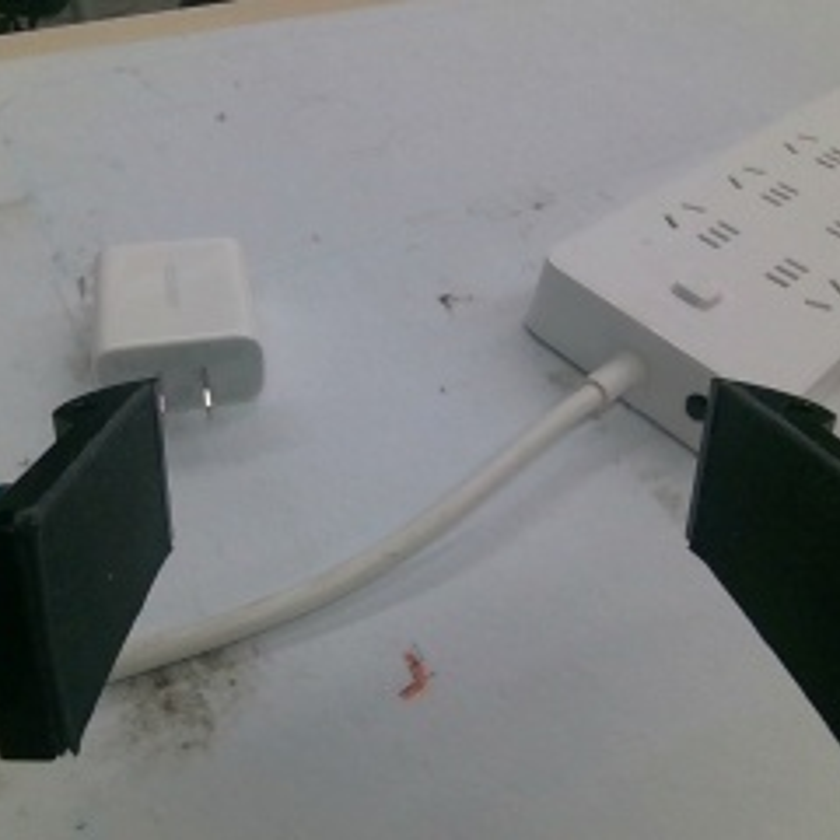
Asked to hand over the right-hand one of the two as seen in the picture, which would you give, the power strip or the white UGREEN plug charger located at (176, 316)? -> the power strip
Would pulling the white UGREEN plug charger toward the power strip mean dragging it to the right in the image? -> yes
